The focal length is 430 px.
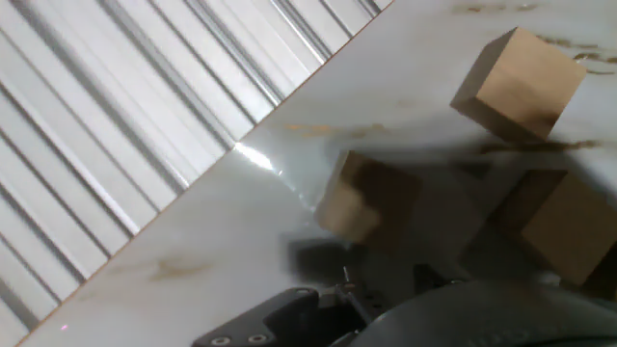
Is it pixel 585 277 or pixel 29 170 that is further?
pixel 29 170

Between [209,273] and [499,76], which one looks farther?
[209,273]

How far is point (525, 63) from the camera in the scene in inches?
10.24

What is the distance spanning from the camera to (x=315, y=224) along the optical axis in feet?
1.006

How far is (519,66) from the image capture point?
260mm

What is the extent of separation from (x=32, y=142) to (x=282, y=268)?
194 millimetres

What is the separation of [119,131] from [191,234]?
87mm

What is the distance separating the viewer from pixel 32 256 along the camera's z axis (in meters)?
0.304

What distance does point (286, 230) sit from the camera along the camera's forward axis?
1.004ft

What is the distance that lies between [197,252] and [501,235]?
21.6 centimetres

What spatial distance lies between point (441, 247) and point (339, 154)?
98 mm

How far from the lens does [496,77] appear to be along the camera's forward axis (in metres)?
0.260

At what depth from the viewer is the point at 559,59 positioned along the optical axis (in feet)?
0.854

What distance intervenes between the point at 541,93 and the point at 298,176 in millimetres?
161

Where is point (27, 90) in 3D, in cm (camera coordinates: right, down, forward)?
(-19.7, -5.8, 30.0)

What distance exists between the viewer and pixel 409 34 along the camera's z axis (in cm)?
30.5

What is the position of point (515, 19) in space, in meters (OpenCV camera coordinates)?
(0.140, -0.109, 0.307)

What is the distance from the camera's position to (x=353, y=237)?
0.257 m

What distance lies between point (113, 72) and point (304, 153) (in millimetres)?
142

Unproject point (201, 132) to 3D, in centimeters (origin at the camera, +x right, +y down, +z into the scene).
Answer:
(-7.9, -3.0, 30.4)

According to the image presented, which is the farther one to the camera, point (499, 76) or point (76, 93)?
point (76, 93)
